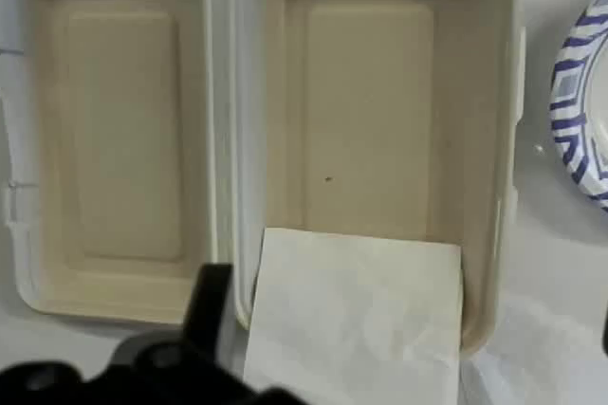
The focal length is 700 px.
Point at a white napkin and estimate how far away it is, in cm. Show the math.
Location: (359, 295)
Edges: (249, 330), (458, 350)
Apparent size = √((458 − 249)² + (350 − 330)²) = 210 px
Real size ≈ 12.5 cm
Depth = focal length × real size / apparent size = 700 × 12.5 / 210 = 41.7 cm
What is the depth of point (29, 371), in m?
0.106
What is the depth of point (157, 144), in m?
0.455
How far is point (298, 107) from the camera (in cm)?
43.6
